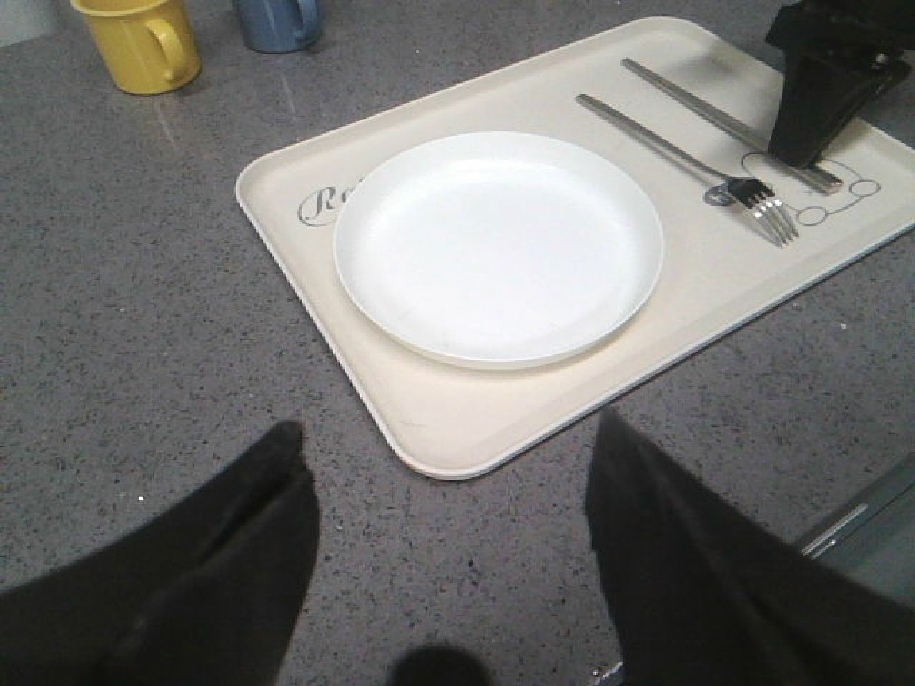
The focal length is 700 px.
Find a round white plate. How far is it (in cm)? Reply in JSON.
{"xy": [501, 250], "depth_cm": 40.4}
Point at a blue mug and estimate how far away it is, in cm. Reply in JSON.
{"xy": [275, 25], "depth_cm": 53.8}
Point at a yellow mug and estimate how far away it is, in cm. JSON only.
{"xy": [145, 36], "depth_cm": 48.7}
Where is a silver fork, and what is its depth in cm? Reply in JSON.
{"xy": [758, 196], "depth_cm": 41.9}
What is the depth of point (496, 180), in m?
0.445
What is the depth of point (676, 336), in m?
0.361
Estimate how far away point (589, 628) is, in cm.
27.2
